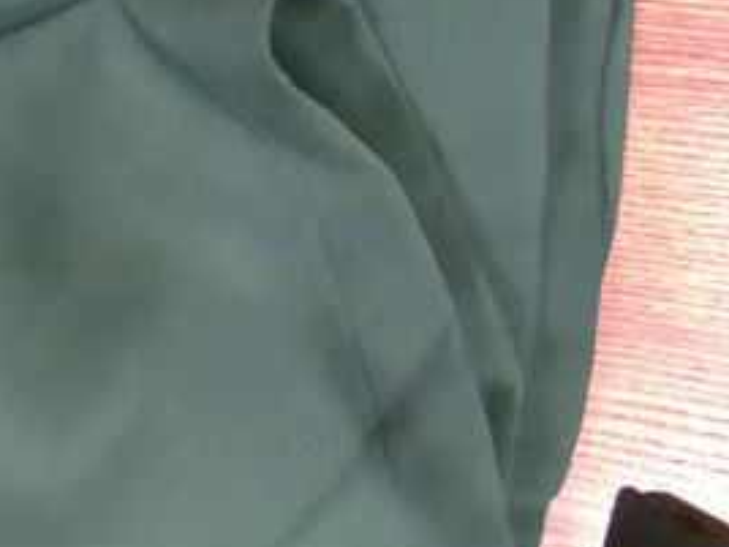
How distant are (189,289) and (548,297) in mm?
78

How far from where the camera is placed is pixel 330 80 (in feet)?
0.55

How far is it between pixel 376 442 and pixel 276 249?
1.76 inches

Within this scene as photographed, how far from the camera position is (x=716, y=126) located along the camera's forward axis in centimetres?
19.6

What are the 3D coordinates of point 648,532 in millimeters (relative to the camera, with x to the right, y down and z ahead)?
(27, 25, 96)

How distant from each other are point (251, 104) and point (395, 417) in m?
0.07

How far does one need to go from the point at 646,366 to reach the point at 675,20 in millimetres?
75

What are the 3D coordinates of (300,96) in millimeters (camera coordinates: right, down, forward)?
(-12, -32, 160)

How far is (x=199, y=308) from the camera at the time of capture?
0.18 metres

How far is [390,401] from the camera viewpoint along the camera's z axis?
183 mm

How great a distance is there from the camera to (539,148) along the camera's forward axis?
182 millimetres

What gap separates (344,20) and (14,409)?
103mm

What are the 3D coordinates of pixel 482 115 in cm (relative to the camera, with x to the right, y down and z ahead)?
(2.2, -3.1, 17.8)

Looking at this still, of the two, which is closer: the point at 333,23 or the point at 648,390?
the point at 333,23

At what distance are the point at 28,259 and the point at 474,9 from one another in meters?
0.10

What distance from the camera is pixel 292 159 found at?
0.17 meters

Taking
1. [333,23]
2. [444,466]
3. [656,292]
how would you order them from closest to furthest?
[333,23], [444,466], [656,292]

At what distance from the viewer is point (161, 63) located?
16.6 centimetres

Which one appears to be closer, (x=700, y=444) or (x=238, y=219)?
(x=238, y=219)

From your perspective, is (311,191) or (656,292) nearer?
(311,191)

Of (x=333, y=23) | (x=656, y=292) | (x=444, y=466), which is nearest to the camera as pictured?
(x=333, y=23)

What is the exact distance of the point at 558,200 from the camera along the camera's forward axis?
19.7 centimetres

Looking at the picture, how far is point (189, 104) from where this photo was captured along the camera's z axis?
0.550 feet
